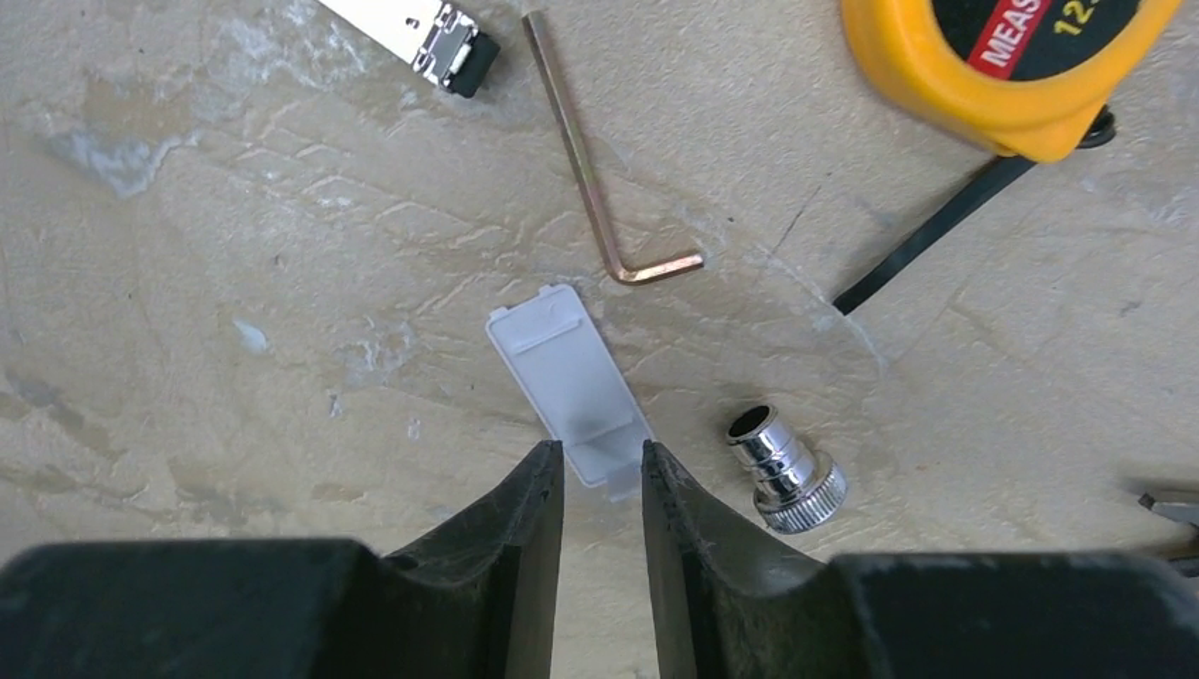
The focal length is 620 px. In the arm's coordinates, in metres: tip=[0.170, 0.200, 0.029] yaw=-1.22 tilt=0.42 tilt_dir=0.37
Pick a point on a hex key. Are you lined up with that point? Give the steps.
Hex key: at (635, 276)
Where the gripper would land: (604, 423)
Offset right in the image ~ 0.008 m
Offset up in the image ~ 0.042 m
Image right, in the arm's axes = (cos(yaw), sin(yaw)) = (cos(-1.22), sin(-1.22)) = (0.344, -0.939)
Image up, in the arm's axes = (-sin(yaw), cos(yaw)) = (0.939, 0.344)
Move = offset right * image right + offset up * image up = 0.008 * (0.344, -0.939) + 0.042 * (0.939, 0.344) = (0.042, 0.007) m
New position = tip + move = (0.170, 0.200) + (0.042, 0.007) = (0.212, 0.207) m
Distance to move = sqrt(0.042**2 + 0.007**2) = 0.043 m
Lined up (within 0.02 m)? 0.043 >= 0.02, so no
